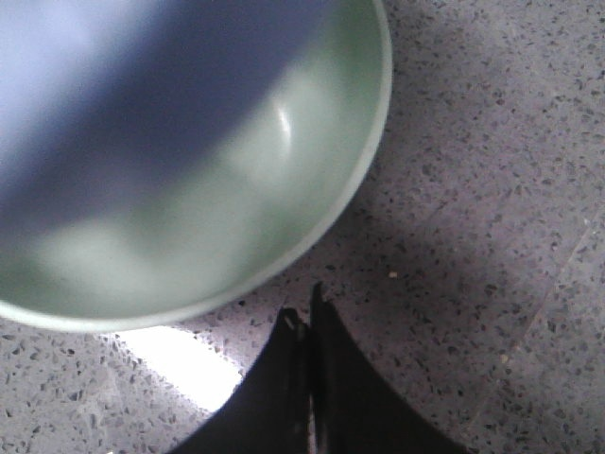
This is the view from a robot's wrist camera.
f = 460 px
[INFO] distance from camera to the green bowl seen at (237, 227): 15.4 cm
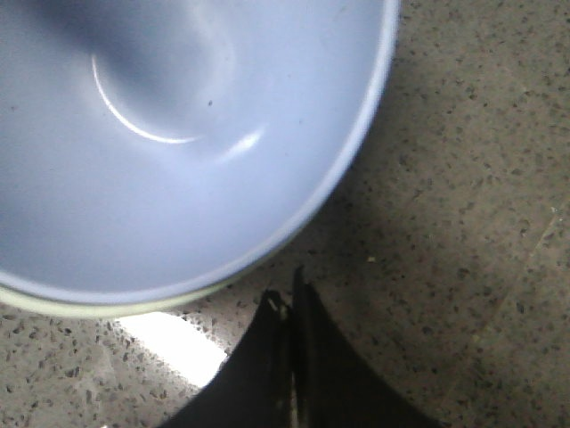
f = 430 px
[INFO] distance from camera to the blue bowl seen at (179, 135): 14.9 cm
